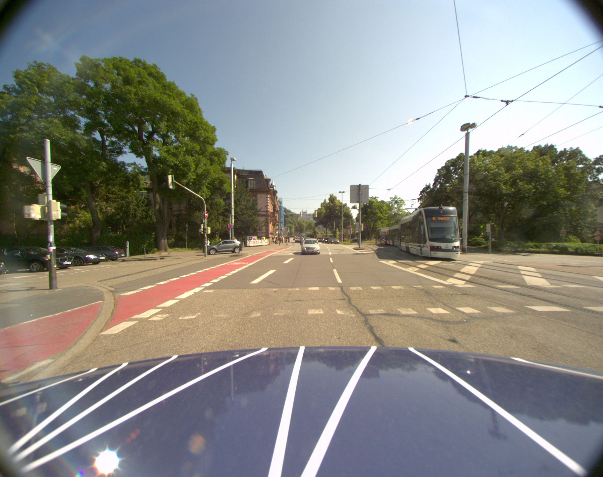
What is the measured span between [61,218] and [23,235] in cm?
2345

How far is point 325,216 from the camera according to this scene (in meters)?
56.7

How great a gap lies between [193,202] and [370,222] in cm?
5156

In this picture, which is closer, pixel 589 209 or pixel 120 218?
pixel 120 218

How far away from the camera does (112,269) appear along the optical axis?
43.2 feet

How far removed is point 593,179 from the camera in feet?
117

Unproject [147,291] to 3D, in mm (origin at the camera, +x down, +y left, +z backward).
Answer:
(1688, 5222, -7139)

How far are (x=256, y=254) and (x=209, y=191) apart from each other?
13268mm

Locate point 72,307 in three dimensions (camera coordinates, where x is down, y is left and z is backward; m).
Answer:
(1.72, 5.99, -5.50)

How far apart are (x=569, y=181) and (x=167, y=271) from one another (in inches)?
1618

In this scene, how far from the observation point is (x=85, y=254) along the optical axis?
15943 mm

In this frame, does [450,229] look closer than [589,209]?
Yes

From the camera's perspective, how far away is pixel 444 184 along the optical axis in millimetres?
44890

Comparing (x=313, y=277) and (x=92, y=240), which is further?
(x=92, y=240)

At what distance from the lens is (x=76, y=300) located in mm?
6204

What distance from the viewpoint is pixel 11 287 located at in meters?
8.21

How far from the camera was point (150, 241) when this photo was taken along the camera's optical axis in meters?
24.2

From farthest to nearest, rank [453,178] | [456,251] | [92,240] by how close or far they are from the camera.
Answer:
[453,178], [92,240], [456,251]

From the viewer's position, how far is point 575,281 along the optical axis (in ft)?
25.9

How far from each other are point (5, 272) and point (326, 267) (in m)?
16.3

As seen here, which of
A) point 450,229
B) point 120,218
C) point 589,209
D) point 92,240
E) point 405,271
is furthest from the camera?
point 589,209

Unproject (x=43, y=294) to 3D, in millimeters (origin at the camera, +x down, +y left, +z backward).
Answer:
(1720, 8288, -6777)

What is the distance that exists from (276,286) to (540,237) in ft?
160
